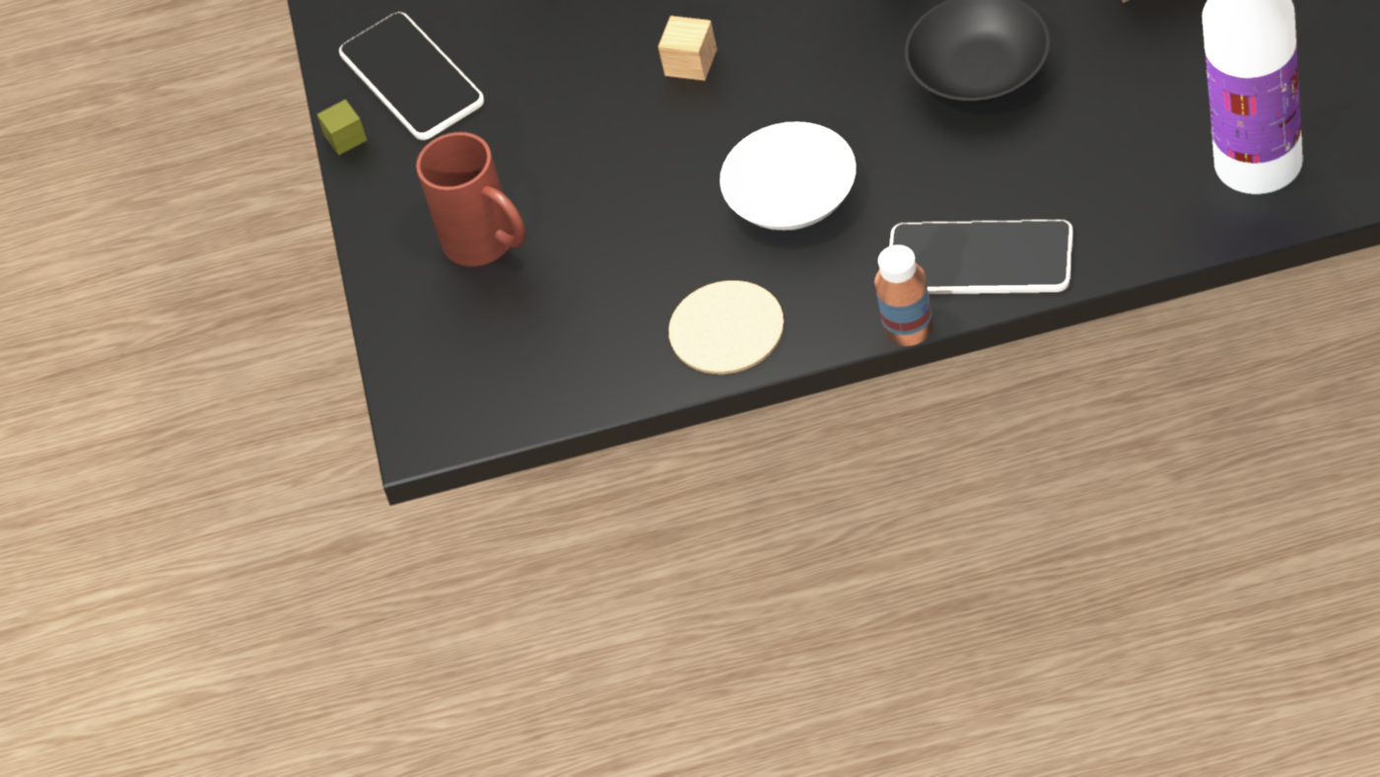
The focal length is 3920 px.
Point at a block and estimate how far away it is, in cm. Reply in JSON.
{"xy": [687, 47], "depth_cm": 355.1}
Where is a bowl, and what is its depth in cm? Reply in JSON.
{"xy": [788, 176], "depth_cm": 348.4}
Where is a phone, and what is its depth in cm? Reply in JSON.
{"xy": [990, 254], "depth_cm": 338.6}
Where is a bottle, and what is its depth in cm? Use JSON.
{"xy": [903, 297], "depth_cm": 329.9}
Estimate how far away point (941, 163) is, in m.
3.470
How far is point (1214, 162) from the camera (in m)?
3.410
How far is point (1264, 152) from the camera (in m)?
3.349
